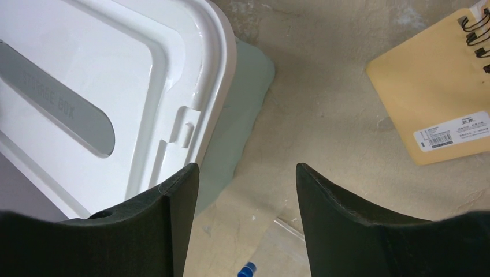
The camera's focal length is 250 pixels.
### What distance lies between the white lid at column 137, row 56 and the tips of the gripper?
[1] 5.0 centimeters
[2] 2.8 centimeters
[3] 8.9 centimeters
3

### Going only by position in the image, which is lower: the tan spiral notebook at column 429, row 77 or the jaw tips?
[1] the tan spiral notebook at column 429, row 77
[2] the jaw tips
2

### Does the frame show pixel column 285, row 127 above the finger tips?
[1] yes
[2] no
1

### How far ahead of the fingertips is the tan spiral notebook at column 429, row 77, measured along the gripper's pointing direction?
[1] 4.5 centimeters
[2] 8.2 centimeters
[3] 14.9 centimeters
2

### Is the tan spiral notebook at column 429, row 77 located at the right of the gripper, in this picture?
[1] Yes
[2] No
1

